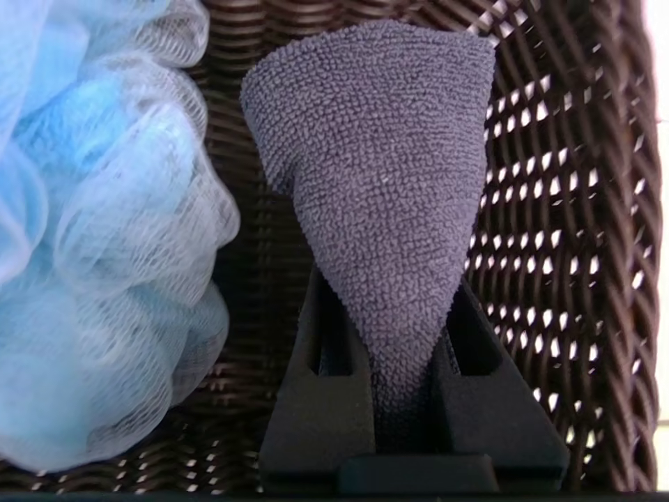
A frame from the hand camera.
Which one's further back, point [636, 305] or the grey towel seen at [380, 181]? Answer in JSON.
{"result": "point [636, 305]"}
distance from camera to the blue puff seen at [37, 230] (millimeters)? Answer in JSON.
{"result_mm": 73}
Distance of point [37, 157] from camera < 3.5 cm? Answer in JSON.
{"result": false}
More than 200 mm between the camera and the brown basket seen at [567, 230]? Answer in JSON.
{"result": false}
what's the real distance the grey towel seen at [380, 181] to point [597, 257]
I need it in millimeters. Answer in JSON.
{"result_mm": 71}
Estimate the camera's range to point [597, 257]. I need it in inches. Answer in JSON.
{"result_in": 4.7}
